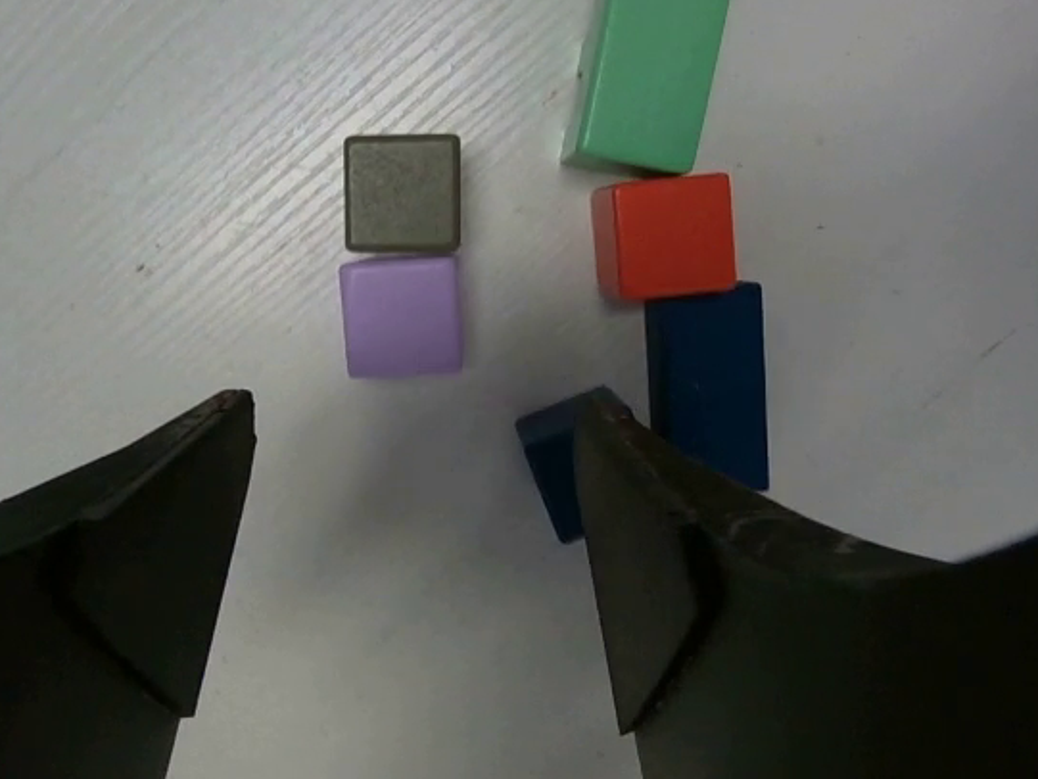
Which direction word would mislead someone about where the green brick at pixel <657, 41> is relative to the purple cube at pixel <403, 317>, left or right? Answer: left
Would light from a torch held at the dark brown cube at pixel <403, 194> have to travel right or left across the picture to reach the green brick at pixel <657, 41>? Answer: right
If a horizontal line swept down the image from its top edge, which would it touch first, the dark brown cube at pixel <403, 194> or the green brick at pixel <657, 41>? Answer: the green brick
